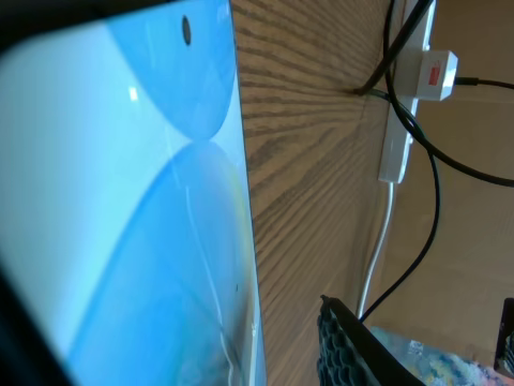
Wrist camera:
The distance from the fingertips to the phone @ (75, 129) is 6.7cm.
